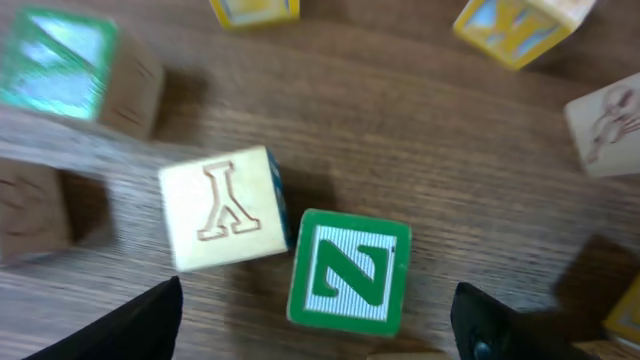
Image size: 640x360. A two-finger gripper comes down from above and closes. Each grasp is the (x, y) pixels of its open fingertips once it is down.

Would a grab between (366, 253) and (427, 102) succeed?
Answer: No

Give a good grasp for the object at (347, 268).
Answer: [[252, 317], [318, 158]]

